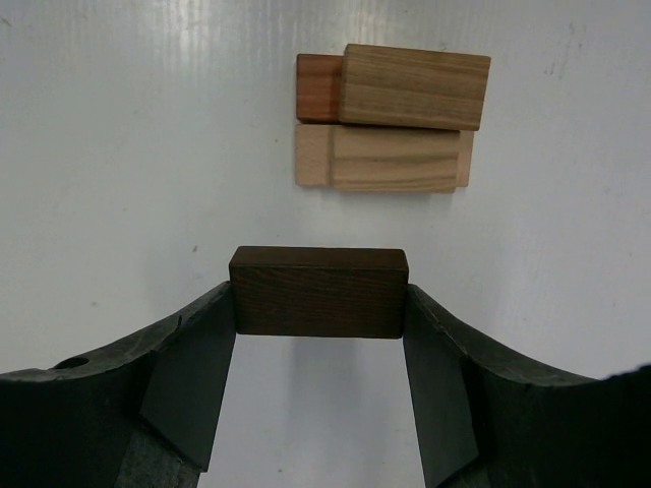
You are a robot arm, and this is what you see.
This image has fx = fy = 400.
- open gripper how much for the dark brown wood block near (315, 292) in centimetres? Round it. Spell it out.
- three centimetres
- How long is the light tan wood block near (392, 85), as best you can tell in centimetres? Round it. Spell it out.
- six centimetres
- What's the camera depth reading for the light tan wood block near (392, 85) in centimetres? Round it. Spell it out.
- sixteen centimetres
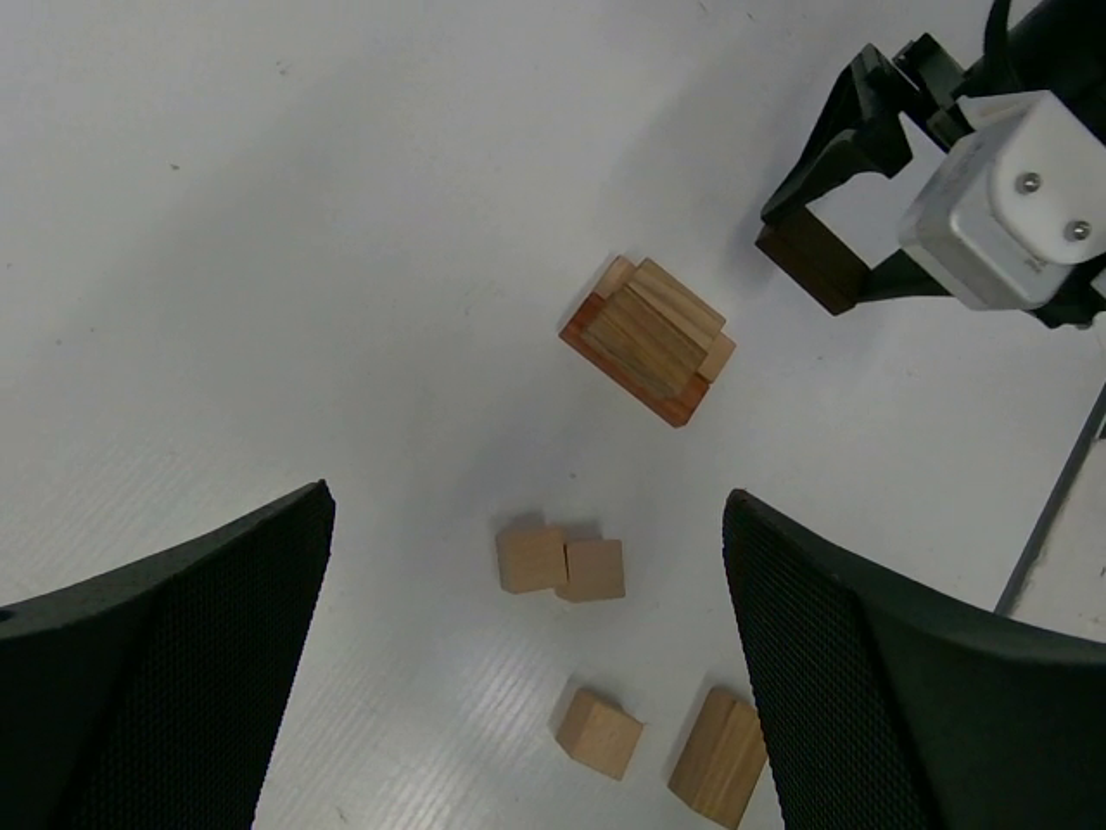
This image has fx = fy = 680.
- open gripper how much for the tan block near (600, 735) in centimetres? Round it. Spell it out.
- four centimetres
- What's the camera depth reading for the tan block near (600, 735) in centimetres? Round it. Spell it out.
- thirty-four centimetres
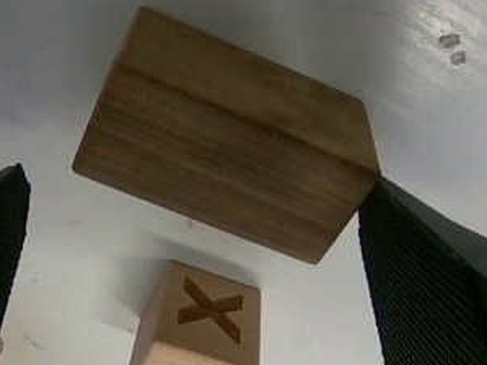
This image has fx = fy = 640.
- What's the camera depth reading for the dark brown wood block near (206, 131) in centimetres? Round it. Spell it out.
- thirteen centimetres
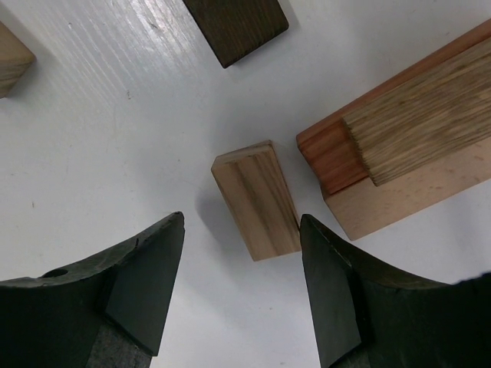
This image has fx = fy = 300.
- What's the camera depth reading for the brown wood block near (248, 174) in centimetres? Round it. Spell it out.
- fourteen centimetres
